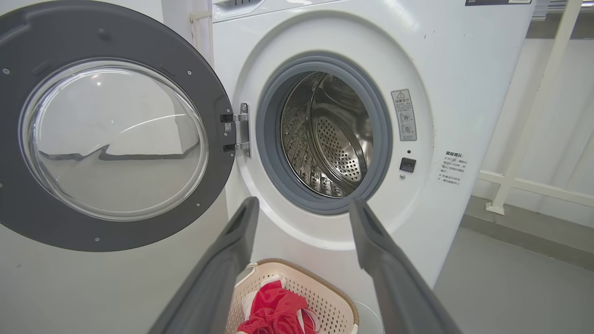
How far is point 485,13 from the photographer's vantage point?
25.1 cm

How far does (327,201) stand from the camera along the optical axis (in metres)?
0.498

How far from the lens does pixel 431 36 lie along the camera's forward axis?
28.8 cm

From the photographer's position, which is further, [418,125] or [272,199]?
[272,199]

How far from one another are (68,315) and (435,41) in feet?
3.117

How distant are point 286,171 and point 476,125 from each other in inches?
16.00

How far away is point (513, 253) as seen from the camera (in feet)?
2.624

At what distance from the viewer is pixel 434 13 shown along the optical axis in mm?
281

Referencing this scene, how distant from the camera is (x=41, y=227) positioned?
35.1 centimetres

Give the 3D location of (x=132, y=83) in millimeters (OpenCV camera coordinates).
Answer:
(-268, -135, 377)

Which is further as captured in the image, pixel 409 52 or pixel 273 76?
pixel 273 76

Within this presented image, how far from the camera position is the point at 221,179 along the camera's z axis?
55.2 cm

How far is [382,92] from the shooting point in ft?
1.176

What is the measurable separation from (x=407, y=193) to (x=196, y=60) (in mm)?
457

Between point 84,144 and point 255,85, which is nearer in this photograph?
point 84,144

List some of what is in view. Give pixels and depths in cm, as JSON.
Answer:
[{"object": "washing machine", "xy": [446, 55], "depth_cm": 28.5}, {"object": "red clothes", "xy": [274, 311], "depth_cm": 45.7}, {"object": "basket", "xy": [325, 287], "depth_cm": 51.5}, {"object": "cream railing", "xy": [534, 116], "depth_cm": 75.2}]

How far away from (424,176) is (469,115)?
0.348ft

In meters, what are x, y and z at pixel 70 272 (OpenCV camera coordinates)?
(-0.673, 0.331, 0.661)
